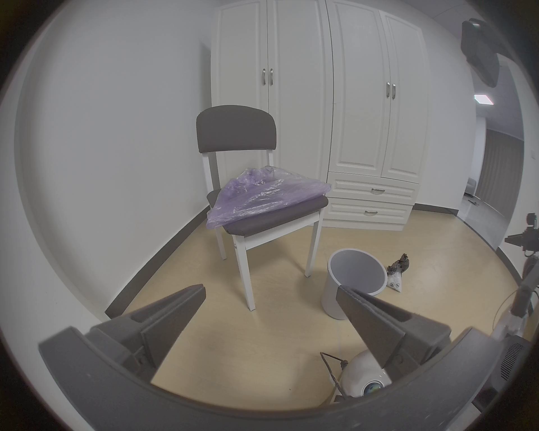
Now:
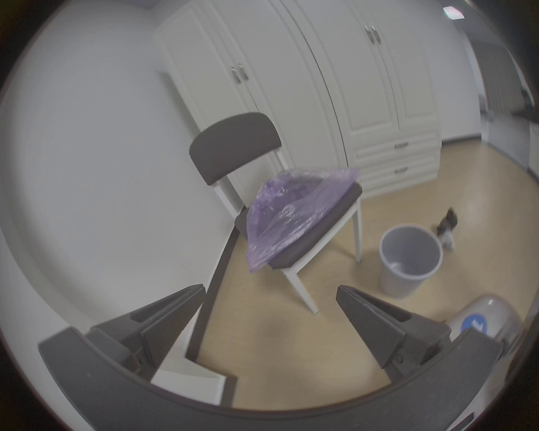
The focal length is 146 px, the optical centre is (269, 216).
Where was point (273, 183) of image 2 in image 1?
[256, 172]
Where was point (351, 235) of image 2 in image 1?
[306, 249]
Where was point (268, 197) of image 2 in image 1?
[246, 182]
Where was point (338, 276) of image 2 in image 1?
[283, 283]
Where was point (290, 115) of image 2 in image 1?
[293, 129]
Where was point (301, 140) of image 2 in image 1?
[294, 154]
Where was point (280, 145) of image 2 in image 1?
[274, 148]
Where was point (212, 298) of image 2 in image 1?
[155, 267]
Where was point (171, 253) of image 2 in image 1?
[134, 203]
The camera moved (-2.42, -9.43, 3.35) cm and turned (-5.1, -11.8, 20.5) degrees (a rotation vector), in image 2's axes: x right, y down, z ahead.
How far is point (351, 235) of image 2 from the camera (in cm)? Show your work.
Match in image 1: (306, 249)
Lens distortion: too large to triangulate
Depth by eye ~ 79.5 cm
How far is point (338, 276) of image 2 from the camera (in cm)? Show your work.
Match in image 1: (283, 283)
Lens distortion: too large to triangulate
Depth by eye ~ 64.2 cm
